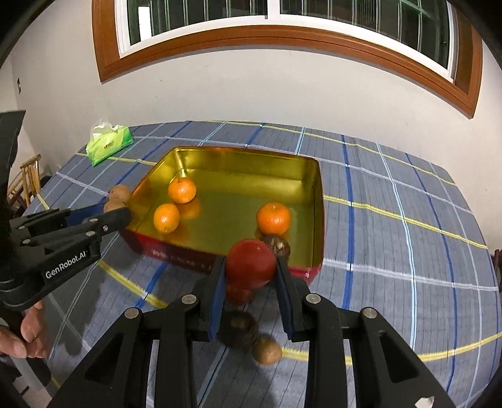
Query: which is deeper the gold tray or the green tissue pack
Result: The green tissue pack.
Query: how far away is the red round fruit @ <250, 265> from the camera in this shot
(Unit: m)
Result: 0.10 metres.
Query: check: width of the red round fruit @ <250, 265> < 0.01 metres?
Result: No.
